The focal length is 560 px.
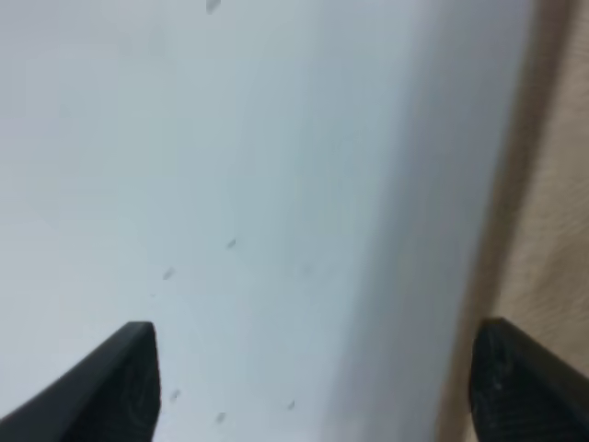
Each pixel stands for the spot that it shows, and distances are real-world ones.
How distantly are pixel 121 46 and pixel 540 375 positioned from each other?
0.192 m

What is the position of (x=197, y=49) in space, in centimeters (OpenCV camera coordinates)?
(-4.0, -6.9, 22.1)

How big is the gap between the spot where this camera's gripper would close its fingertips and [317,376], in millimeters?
140

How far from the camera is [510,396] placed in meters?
0.105

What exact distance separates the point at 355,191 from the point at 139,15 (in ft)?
0.365

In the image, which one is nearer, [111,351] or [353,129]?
[111,351]

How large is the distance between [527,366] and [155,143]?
0.174m

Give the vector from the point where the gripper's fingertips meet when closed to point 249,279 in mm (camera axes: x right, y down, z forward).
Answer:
(-25, -6, 123)

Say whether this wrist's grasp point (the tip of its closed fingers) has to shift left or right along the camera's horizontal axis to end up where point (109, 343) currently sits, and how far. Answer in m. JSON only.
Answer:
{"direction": "left", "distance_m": 0.040}

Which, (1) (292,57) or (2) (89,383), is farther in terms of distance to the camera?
(1) (292,57)

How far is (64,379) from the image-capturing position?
0.095 metres

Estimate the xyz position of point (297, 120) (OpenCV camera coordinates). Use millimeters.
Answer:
(-1, -43, 232)

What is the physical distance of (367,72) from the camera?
228 millimetres

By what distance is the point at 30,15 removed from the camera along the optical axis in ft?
0.715

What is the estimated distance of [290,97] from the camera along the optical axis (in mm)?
229

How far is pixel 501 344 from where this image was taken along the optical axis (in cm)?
10.8

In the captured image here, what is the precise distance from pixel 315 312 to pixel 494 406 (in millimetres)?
145

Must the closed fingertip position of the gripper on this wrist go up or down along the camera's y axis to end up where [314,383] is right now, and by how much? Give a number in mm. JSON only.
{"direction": "down", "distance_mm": 43}

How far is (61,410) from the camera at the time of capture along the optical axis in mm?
86

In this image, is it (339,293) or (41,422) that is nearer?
(41,422)

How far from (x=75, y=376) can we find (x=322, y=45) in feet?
0.549

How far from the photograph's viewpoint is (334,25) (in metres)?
0.222

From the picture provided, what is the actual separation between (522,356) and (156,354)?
0.073m

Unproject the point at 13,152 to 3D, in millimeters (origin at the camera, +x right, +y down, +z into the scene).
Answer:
(-117, -29, 231)

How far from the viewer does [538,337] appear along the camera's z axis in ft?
0.788
